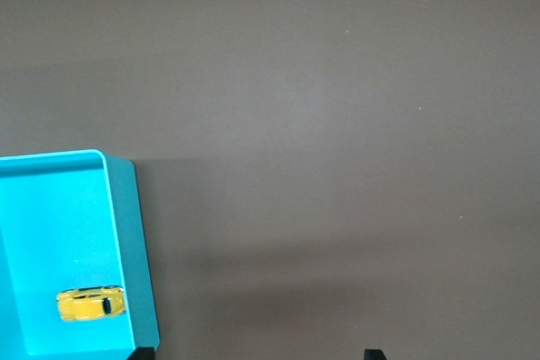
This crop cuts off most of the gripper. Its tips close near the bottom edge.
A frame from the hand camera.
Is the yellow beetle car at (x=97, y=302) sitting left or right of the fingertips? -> I'm going with left.
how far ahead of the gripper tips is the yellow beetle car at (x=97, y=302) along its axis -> About 0.348 m along the axis.
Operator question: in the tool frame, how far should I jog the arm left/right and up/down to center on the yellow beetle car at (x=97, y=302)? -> It's 0.266 m left and 0.088 m down in the gripper's frame.
